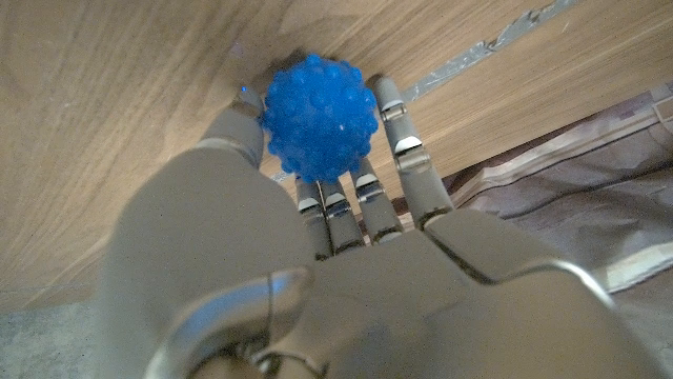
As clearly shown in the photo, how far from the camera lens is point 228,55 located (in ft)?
0.380

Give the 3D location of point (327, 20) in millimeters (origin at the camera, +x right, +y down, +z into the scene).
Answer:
(-2, -77, 113)

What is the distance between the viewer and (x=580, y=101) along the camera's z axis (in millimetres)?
271

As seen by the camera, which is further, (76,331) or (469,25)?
(76,331)

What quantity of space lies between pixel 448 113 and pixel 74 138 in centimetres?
27.4

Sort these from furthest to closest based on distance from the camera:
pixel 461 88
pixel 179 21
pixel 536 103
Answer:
pixel 536 103, pixel 461 88, pixel 179 21

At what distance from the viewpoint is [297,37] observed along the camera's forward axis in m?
0.116

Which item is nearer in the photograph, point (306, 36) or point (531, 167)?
point (306, 36)

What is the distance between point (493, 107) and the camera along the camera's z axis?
23.2 cm

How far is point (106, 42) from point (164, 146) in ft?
0.238

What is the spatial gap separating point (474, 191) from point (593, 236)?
143 millimetres

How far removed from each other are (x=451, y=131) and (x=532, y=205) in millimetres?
217

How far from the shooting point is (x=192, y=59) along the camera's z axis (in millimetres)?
113

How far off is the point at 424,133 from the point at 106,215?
12.58 inches

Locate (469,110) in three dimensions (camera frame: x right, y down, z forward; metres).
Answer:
(0.131, -0.074, 0.223)

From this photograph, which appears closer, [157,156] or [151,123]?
[151,123]

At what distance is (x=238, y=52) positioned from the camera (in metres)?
0.116

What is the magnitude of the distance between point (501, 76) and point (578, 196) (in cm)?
26.4

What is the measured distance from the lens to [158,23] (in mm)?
96

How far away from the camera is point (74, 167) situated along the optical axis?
0.158m

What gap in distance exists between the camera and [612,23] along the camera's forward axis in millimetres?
167

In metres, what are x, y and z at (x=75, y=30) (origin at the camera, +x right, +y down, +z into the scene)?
(-0.099, -0.059, 0.091)

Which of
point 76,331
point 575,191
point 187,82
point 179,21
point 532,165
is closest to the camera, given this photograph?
point 179,21
